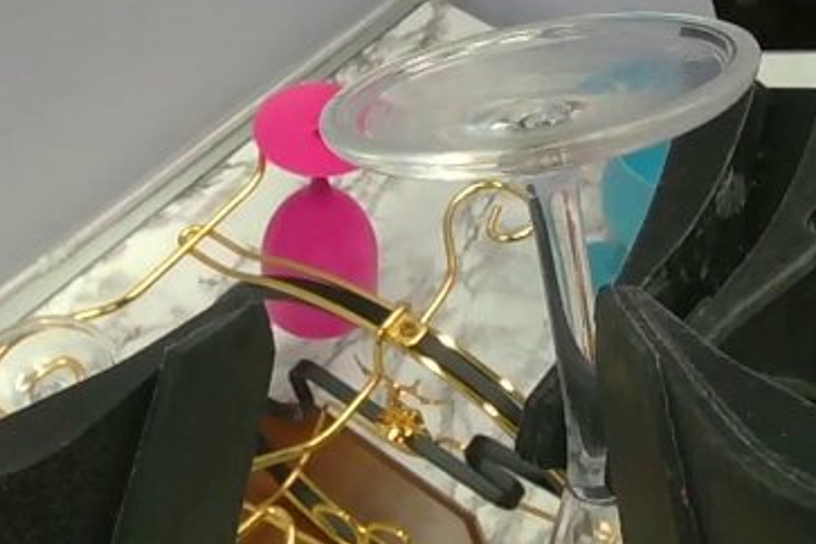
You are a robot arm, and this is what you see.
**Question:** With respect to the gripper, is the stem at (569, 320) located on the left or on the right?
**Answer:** right

